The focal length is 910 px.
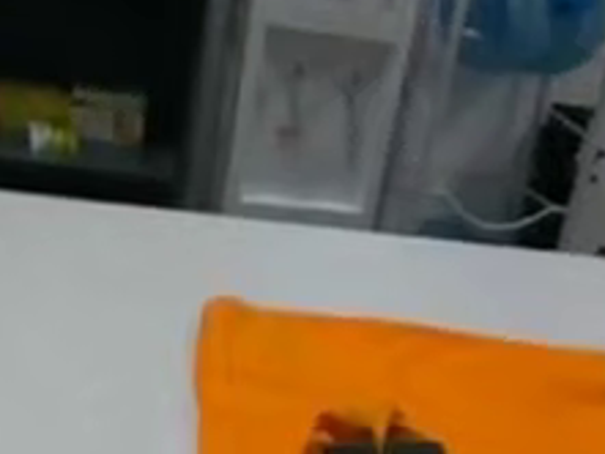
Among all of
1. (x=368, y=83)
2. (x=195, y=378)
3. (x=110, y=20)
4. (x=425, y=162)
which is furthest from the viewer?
(x=425, y=162)

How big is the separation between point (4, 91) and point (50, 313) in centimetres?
141.3

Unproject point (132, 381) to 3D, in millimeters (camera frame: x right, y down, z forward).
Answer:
(-79, 72, 421)

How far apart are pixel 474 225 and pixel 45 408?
1640 mm

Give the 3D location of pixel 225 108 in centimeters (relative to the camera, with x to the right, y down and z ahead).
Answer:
(-13.7, -21.4, 164.3)

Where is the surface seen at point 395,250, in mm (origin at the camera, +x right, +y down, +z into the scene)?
(65, 16, 630)

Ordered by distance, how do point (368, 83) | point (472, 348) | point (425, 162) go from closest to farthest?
point (472, 348), point (368, 83), point (425, 162)

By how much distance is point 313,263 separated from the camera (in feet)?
1.906

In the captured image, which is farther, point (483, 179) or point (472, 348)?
point (483, 179)

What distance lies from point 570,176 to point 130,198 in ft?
2.985

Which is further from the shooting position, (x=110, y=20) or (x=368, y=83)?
(x=110, y=20)

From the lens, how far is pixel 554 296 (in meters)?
0.602

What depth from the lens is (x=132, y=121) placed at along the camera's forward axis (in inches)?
70.90

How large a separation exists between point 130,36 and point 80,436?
155.6 cm

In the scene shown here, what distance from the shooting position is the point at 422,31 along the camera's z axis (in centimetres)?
188.4

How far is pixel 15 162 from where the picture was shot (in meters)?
1.618

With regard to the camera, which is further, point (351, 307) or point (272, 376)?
point (351, 307)

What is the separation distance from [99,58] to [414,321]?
4.768 feet

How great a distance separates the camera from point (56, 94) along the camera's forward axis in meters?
1.776

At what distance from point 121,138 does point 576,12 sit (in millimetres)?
886

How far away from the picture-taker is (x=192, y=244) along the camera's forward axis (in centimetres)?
57.5

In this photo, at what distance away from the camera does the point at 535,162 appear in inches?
80.24

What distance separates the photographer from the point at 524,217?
6.611 feet
